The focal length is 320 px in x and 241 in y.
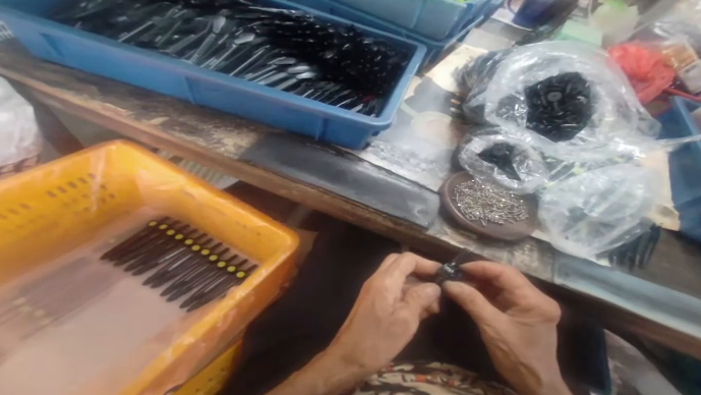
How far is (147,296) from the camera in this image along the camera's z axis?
1.904 ft

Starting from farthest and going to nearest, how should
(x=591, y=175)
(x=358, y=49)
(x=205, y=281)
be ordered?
(x=205, y=281)
(x=358, y=49)
(x=591, y=175)

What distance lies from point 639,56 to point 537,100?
581mm

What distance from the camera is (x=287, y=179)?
0.337m

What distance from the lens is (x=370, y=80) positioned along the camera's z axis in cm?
43.5

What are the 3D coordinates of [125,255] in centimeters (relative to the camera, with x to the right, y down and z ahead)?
(-39.8, 13.5, 62.4)

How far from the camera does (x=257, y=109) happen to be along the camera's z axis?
35.4 cm

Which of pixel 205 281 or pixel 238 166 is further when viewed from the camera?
pixel 205 281

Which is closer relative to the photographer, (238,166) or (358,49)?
(238,166)

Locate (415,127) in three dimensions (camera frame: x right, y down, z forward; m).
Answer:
(0.094, -0.134, 0.443)

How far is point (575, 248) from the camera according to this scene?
1.097 feet

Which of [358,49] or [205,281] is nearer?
[358,49]

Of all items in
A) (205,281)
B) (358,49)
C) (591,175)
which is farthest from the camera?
(205,281)

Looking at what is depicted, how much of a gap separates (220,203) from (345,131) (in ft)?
0.776

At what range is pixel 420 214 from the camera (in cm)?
33.0

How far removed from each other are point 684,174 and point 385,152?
46.4 cm

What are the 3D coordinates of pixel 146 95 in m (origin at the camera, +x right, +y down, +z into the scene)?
(-0.234, -0.157, 0.378)

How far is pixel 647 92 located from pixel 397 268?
37.41 inches

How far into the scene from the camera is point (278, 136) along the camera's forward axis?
1.248ft

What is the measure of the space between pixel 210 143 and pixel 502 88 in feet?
1.170

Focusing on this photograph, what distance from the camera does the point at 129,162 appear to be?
512 millimetres

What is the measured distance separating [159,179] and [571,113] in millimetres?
620

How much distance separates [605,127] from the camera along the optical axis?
15.94 inches
